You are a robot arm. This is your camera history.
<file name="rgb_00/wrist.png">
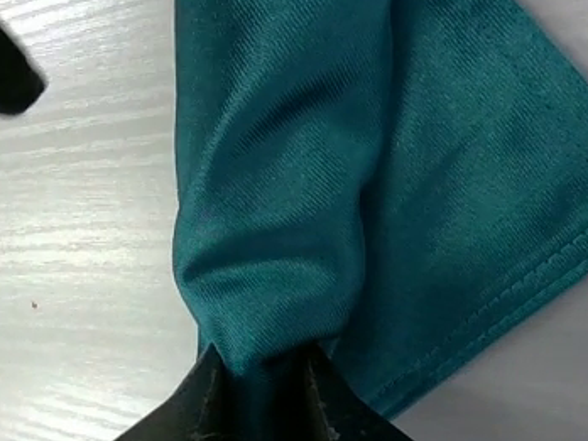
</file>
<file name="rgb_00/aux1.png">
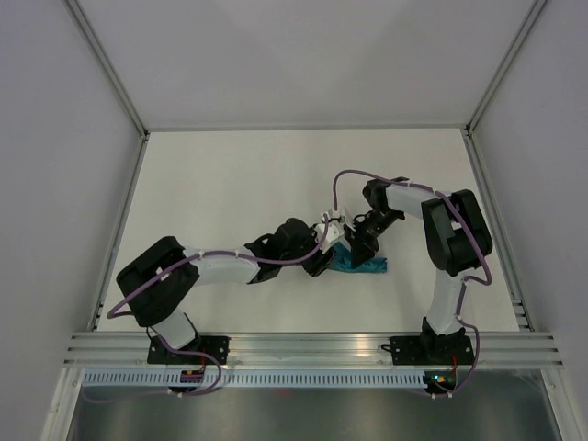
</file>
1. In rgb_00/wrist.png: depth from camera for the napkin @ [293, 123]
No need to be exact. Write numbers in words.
five inches
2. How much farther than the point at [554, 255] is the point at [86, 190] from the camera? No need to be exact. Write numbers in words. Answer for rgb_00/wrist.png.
two inches
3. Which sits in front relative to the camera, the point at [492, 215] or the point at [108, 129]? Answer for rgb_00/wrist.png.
the point at [492, 215]
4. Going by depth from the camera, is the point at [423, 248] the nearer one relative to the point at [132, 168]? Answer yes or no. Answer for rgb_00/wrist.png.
yes
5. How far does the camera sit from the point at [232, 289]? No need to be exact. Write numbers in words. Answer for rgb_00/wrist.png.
five inches
